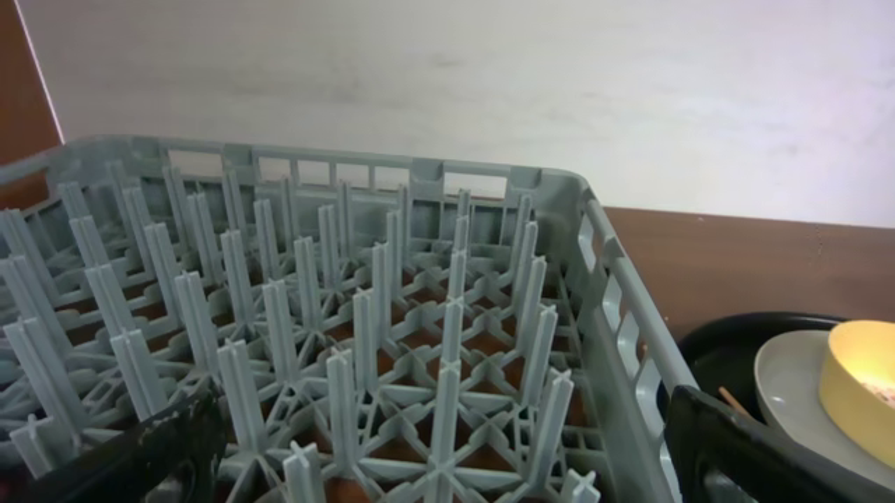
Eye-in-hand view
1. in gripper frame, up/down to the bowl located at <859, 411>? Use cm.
14.2 centimeters down
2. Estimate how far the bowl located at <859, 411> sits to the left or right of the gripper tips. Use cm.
25.8 centimeters right
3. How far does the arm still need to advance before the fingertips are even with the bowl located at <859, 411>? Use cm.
13.9 centimeters
